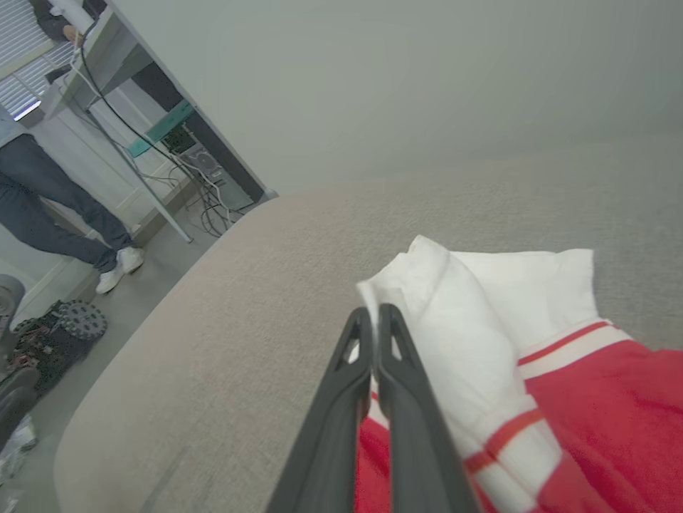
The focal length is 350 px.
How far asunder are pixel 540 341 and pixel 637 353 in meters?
0.04

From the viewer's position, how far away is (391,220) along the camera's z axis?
0.33 m

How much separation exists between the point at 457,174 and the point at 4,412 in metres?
0.37

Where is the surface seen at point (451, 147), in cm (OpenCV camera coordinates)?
(20.1, -20.0, 64.5)

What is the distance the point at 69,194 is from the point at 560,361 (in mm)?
2224

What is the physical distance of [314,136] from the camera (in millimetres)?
808

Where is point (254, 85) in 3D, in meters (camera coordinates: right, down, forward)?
(-0.182, -0.358, 0.783)

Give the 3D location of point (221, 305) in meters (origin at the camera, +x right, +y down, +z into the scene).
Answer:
(-0.133, 0.055, 0.400)

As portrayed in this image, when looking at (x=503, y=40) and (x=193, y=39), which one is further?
(x=193, y=39)

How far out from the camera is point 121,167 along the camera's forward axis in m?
2.41

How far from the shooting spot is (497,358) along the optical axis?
129 mm

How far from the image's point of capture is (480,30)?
48.8 cm

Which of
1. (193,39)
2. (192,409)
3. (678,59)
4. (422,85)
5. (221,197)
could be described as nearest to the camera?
(192,409)

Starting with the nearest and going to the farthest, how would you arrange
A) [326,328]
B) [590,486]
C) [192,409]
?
[590,486] → [326,328] → [192,409]

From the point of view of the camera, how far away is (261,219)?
1.800ft

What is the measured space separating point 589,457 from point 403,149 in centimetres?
65.6

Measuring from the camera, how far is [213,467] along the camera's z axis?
240 millimetres

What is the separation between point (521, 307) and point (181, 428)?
0.916 ft

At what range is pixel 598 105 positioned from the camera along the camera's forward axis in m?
0.47

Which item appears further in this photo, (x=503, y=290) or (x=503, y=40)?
(x=503, y=40)

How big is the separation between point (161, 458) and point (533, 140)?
63.8cm

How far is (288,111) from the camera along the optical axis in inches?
31.12

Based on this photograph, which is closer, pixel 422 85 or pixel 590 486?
pixel 590 486
